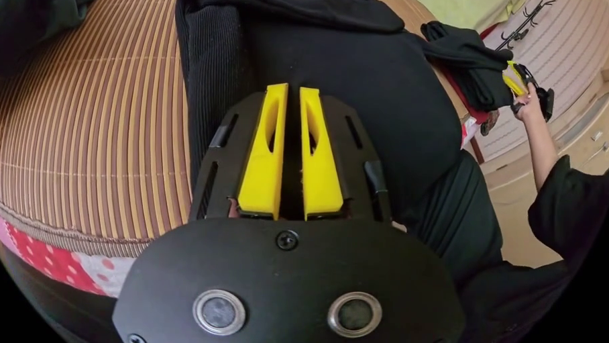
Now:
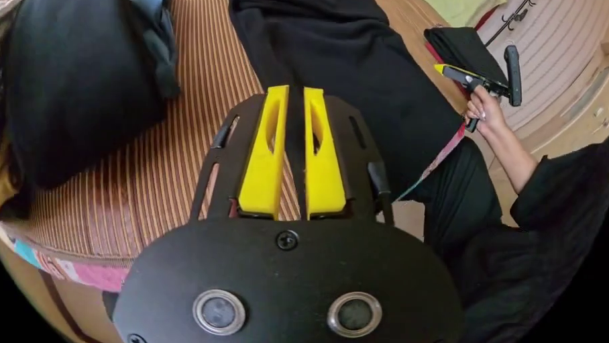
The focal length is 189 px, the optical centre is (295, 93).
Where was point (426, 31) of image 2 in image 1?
[422, 26]
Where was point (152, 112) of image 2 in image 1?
[28, 21]
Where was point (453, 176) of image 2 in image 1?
[449, 195]
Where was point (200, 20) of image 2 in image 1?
out of view
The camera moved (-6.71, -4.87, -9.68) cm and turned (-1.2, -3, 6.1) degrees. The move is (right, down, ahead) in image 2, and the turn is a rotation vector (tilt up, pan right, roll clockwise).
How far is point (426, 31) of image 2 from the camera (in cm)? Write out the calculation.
Same point in image 1: (422, 26)
Lens distortion: too large to triangulate
Depth by eye ≈ 61.8 cm
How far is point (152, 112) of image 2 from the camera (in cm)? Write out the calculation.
Same point in image 1: (28, 21)
Lens distortion: too large to triangulate
Depth by eye ≈ 14.1 cm
